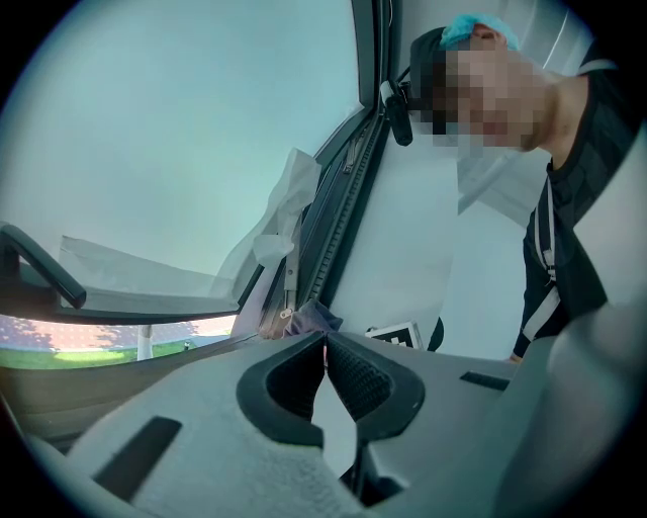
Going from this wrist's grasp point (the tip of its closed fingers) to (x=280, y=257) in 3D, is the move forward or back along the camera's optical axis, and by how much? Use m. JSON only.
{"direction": "forward", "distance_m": 0.195}

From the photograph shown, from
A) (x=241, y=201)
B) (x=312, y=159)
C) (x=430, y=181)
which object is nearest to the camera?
(x=241, y=201)

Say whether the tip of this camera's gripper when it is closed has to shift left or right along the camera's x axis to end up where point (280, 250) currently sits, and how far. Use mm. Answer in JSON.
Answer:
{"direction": "left", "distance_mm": 94}

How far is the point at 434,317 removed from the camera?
29.8cm

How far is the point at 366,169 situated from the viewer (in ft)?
1.218

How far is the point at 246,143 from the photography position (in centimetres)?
20.4

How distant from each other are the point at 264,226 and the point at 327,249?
14.2 cm

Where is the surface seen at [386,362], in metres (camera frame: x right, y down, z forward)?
(0.030, 0.051, 0.062)

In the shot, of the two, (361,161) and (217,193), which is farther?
(361,161)

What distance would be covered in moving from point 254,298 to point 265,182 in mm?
292

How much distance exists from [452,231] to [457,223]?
0.033 metres

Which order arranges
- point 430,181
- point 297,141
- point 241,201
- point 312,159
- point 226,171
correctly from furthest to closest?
point 430,181
point 312,159
point 297,141
point 241,201
point 226,171

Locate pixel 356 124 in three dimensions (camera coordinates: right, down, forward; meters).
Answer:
(0.104, -0.418, 0.390)

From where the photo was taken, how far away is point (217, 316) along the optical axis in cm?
26.4

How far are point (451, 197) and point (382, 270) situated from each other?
0.308m

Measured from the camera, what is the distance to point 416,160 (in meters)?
0.396

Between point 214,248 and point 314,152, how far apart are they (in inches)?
13.65

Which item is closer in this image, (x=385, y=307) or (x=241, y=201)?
(x=241, y=201)

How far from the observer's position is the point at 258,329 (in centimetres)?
35.5

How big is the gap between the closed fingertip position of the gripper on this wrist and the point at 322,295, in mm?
227

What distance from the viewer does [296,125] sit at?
10.71 inches

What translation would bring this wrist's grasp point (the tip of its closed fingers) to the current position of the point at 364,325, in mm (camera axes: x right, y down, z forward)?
(85, 103, 215)

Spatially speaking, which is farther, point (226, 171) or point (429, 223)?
point (429, 223)

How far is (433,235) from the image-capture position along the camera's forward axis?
33.9cm

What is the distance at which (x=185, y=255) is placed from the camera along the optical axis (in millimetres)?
200

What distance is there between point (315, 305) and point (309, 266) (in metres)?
0.100

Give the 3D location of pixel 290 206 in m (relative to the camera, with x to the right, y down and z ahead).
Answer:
(-0.070, -0.106, 0.312)
